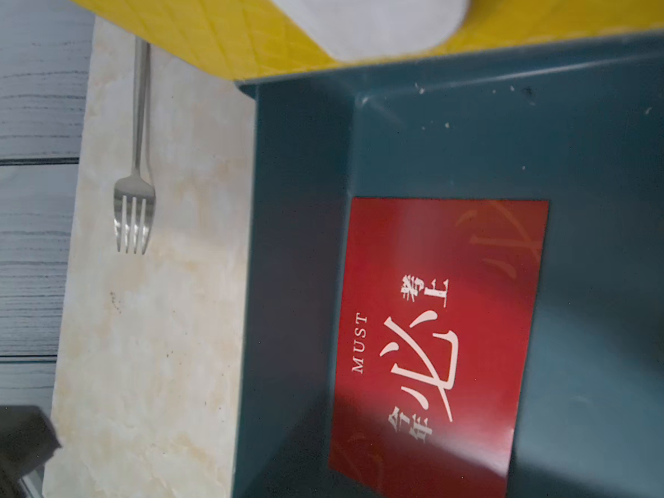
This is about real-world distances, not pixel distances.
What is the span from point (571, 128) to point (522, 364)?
0.088 meters

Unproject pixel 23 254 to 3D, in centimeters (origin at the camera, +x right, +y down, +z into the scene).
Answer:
(-34.6, 1.1, 50.7)

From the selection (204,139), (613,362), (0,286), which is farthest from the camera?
(0,286)

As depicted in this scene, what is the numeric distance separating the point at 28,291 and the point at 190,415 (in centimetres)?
32.6

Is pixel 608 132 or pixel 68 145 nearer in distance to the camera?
pixel 608 132

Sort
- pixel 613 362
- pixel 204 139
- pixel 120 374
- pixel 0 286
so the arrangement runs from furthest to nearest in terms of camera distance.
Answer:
pixel 0 286, pixel 120 374, pixel 204 139, pixel 613 362

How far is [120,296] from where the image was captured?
401 millimetres

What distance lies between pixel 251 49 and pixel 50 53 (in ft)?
1.564

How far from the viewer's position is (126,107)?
41.1cm

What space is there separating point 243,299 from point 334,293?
3.82 inches

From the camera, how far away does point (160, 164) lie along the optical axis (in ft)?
1.184

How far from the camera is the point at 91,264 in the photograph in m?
0.447

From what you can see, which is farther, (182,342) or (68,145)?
(68,145)

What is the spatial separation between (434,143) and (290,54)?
0.081m

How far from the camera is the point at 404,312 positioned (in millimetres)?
179

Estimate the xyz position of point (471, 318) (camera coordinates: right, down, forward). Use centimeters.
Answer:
(6.2, 2.9, 15.6)

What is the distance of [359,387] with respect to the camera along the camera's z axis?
0.636 ft

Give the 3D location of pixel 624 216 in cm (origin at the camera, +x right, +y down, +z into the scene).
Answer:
(10.5, -1.2, 12.2)

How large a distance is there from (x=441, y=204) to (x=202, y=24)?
0.347 feet

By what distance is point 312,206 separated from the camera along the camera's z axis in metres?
0.187

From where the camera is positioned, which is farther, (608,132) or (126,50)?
(126,50)

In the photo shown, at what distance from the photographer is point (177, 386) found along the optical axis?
32.5 cm

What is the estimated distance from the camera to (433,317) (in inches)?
6.63
